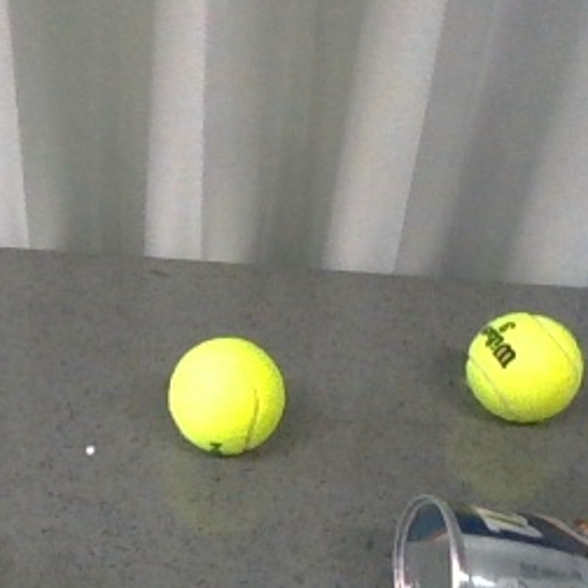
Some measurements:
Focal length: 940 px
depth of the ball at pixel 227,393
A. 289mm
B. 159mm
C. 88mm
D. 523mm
D.
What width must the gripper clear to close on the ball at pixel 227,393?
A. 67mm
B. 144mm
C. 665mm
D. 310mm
A.
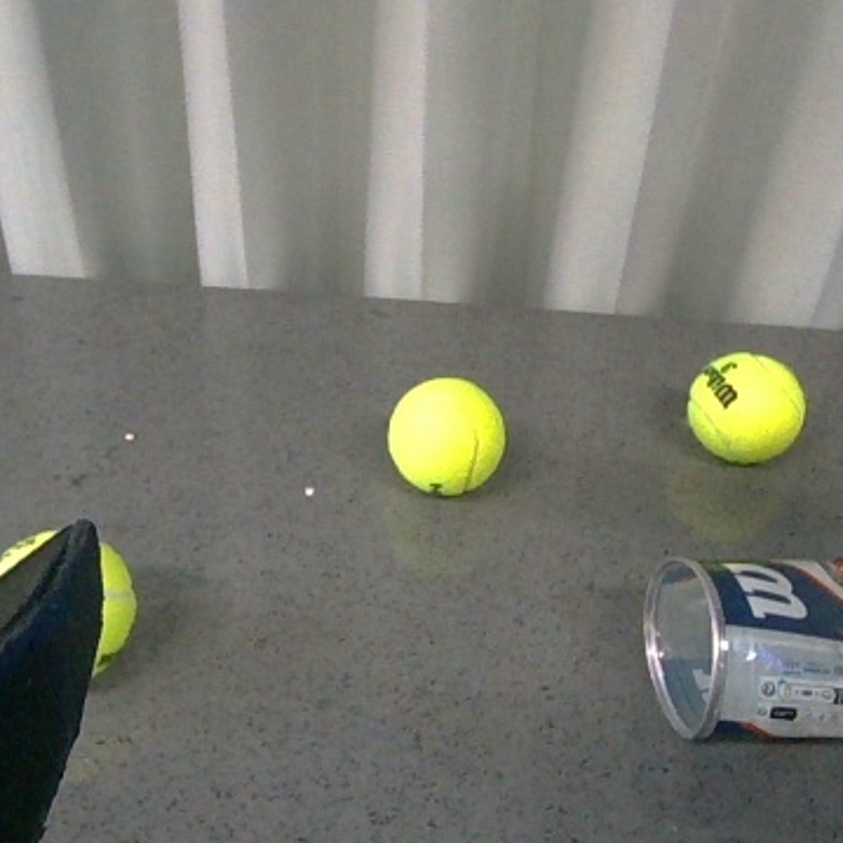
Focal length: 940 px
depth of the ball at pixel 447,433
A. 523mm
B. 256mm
A.
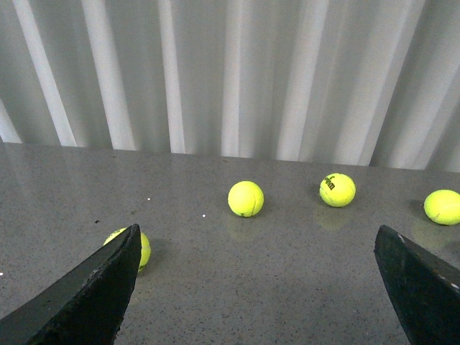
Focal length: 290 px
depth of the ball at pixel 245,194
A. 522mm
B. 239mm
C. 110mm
A.
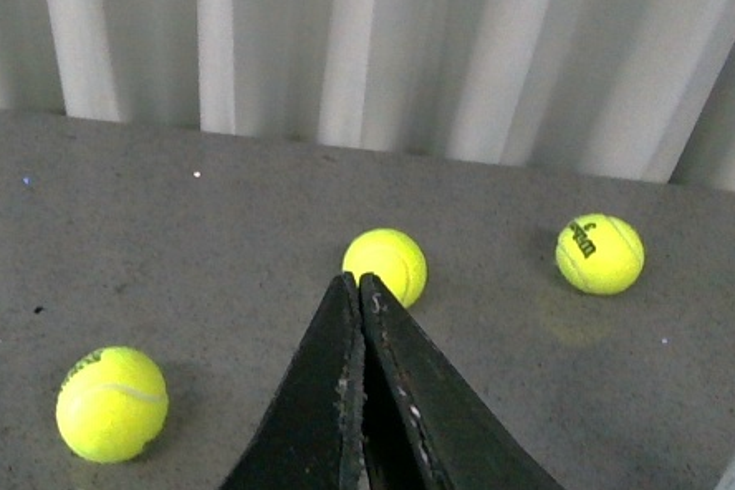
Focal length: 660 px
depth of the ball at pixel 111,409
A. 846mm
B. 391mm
B.
